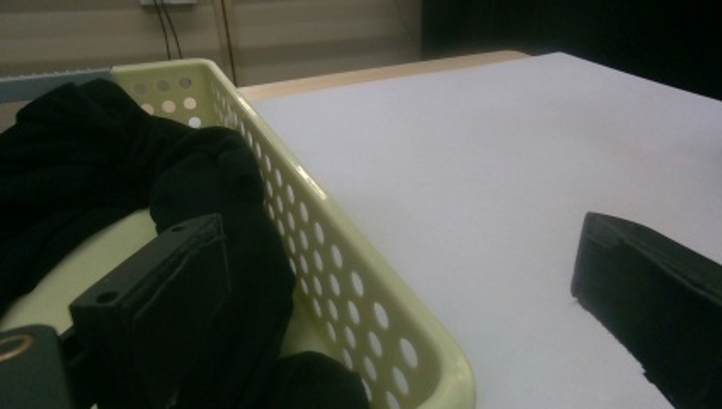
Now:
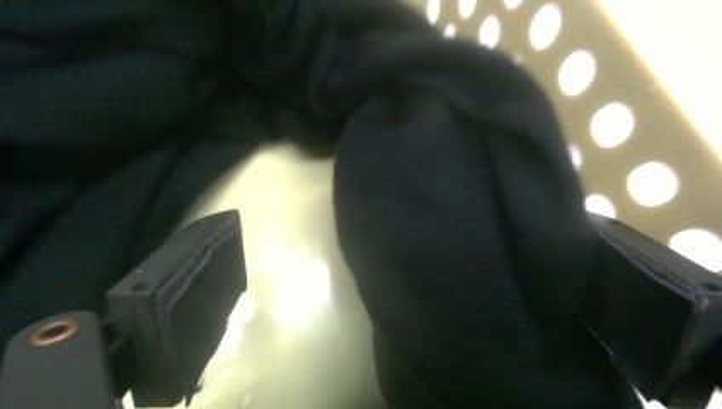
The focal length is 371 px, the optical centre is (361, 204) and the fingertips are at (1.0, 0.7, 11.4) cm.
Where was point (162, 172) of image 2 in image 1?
[60, 225]
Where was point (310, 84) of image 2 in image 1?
[157, 170]
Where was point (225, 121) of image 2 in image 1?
[110, 197]
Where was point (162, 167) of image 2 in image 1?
[64, 221]
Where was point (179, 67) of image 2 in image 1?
[86, 169]
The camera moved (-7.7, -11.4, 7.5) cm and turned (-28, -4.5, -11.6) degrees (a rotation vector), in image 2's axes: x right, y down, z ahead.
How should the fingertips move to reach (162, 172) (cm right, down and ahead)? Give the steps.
Same point in image 1: (60, 225)
Lens distortion: small
With the camera's turn undone = (60, 225) rotated by (28, 4.5, 11.6) degrees = (90, -28)
Parallax in y = -28 - 172 = -200 px
Pixels from centre = -28 - 204 = -232 px
Depth = (focal length × move down - pixels from centre × move ahead) / parallax = (371 × (-11.4) - (-232) × 7.5) / (-200) = (-4229.4 - (-1740)) / (-200) = -2489.4 / (-200) = 12.4 cm
Right of the camera = (x - centre x) × depth / focal length = (162 - 361) × 12.4 / 371 = -6.7 cm
Down from the camera = (y - centre y) × depth / focal length = (172 - 204) × 12.4 / 371 = -1.1 cm
From the fingertips = (right, down, depth) - fingertips = (-6.7, -1.1, 12.4) - (1.0, 0.7, 11.4) = (-7.7, -1.8, 1.0) cm
If I closed now, would that point be between the fingertips? no
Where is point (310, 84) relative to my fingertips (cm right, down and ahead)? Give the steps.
Same point in image 1: (157, 170)
Lens distortion: small
With the camera's turn undone = (157, 170) rotated by (28, 4.5, 11.6) degrees = (188, -81)
Parallax in y = -81 - 84 = -165 px
Pixels from centre = -81 - 204 = -285 px
Depth = (focal length × move down - pixels from centre × move ahead) / parallax = (371 × (-11.4) - (-285) × 7.5) / (-165) = (-4229.4 - (-2137.5)) / (-165) = -2091.9 / (-165) = 12.7 cm
Right of the camera = (x - centre x) × depth / focal length = (310 - 361) × 12.7 / 371 = -1.7 cm
Down from the camera = (y - centre y) × depth / focal length = (84 - 204) × 12.7 / 371 = -4.1 cm
From the fingertips = (right, down, depth) - fingertips = (-1.7, -4.1, 12.7) - (1.0, 0.7, 11.4) = (-2.7, -4.8, 1.3) cm
If I closed now, would that point be between the fingertips? no
